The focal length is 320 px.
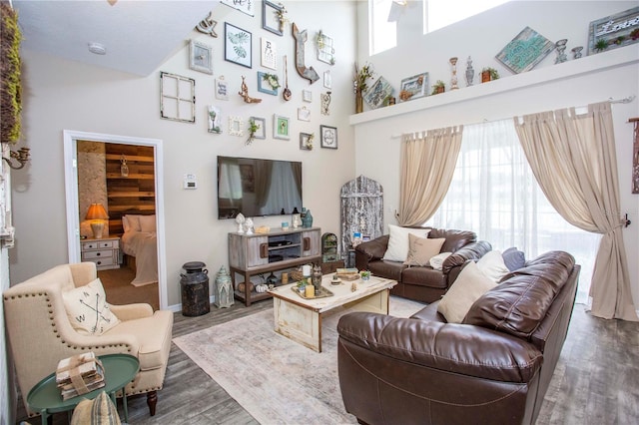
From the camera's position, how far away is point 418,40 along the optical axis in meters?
5.23

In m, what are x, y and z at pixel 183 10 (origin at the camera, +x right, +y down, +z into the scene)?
(-1.00, -1.48, 2.31)

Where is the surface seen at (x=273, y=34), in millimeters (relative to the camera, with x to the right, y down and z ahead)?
(-693, -2660, 4707)

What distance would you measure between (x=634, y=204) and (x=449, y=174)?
80.9 inches

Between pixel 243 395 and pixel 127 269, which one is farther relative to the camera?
pixel 127 269

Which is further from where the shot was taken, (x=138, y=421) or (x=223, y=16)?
(x=223, y=16)

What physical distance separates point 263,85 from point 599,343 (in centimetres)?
486

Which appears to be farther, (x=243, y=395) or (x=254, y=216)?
(x=254, y=216)

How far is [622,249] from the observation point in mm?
3479

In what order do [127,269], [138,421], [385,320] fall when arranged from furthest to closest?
1. [127,269]
2. [138,421]
3. [385,320]

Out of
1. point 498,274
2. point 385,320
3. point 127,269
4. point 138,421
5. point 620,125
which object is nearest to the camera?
point 385,320

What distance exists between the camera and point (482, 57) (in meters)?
4.57

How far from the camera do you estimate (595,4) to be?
3.70m

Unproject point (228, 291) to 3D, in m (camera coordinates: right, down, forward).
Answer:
(-1.16, 1.01, 4.01)

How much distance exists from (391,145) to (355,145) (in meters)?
0.83

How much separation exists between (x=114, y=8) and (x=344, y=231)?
4514 mm

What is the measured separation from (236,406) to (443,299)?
1.65 metres

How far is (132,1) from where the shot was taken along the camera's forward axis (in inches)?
85.3

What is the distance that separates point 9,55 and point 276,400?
2.52 m

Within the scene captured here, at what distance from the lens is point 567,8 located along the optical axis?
389 centimetres

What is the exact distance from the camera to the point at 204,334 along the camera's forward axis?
3.16 meters

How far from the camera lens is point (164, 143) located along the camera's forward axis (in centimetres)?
374

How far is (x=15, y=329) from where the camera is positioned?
1727 mm
